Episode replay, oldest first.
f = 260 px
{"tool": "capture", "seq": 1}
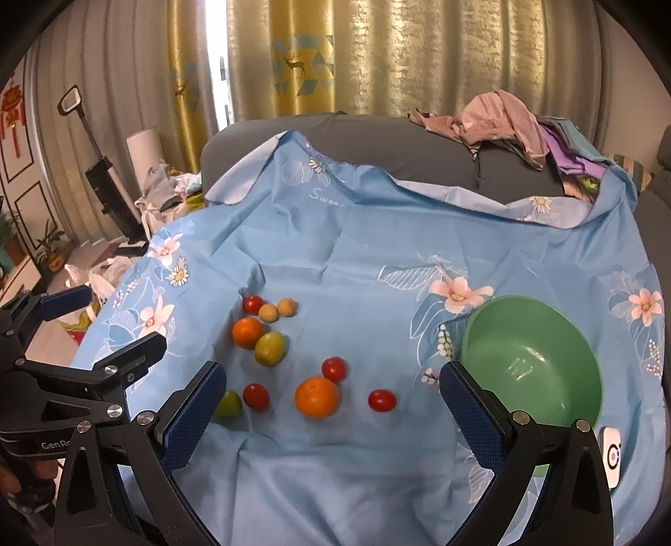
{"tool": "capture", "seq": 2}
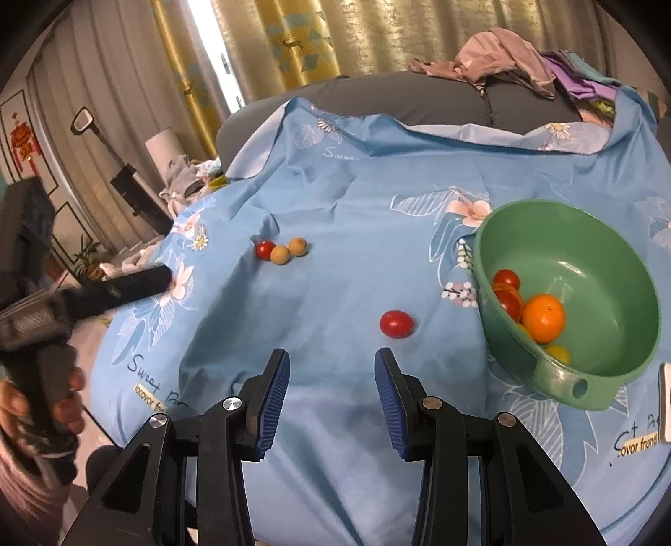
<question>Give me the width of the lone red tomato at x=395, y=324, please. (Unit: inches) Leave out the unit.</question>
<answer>1.3</answer>
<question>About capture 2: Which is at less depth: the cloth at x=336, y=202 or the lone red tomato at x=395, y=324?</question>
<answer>lone red tomato</answer>
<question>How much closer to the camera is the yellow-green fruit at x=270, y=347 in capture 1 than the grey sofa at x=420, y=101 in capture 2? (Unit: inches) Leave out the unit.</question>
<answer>6.8</answer>
